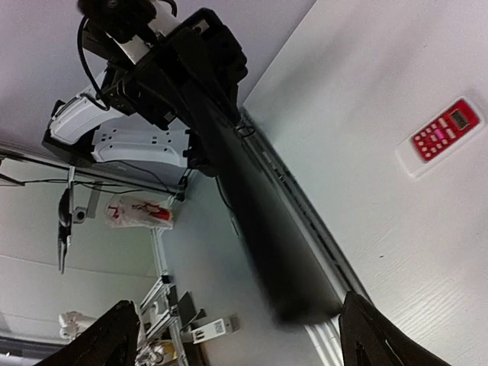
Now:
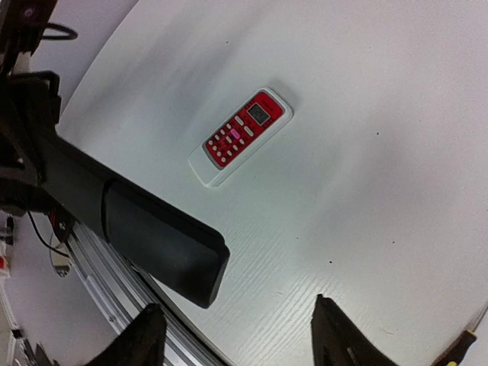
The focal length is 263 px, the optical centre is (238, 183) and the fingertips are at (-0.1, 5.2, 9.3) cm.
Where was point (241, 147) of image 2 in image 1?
[443, 146]
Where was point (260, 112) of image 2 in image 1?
[460, 118]
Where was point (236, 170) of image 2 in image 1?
[437, 165]
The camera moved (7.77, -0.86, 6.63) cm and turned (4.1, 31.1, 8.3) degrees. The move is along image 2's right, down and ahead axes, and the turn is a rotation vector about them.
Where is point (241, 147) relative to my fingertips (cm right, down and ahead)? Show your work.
Same point in image 1: (443, 146)
Lens distortion: too large to triangulate
Estimated depth ≈ 29.1 cm
Right of the camera = (x - centre x) * depth / focal length = (241 - 238) * 29.1 / 263 = 0.3 cm
Down from the camera = (y - centre y) * depth / focal length = (147 - 183) * 29.1 / 263 = -4.0 cm
Offset = (right, down, depth) - fingertips = (0.3, -4.0, 29.1) - (-0.1, 5.2, 9.3) = (0.4, -9.2, 19.8) cm
Would the fingertips close on that exact spot? no
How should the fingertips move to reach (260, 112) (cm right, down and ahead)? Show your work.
Same point in image 1: (460, 118)
Lens distortion: too large to triangulate
Estimated depth ≈ 28.9 cm
Right of the camera ≈ 2.5 cm
Down from the camera ≈ -8.0 cm
Offset = (right, down, depth) - fingertips = (2.5, -8.0, 28.9) - (-0.1, 5.2, 9.3) = (2.6, -13.2, 19.6) cm
Would the fingertips close on that exact spot? no
